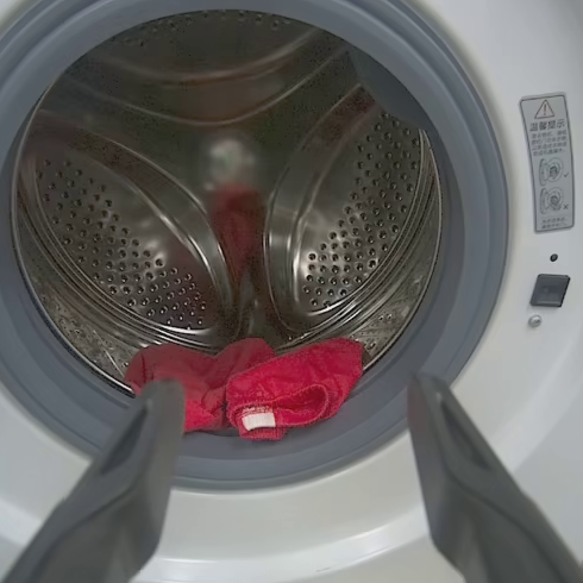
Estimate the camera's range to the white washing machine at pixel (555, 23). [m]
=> Approximately 0.307 m
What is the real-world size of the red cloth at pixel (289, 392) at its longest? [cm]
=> Approximately 12.0 cm
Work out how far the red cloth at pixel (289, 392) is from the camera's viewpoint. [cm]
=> Approximately 46.1 cm
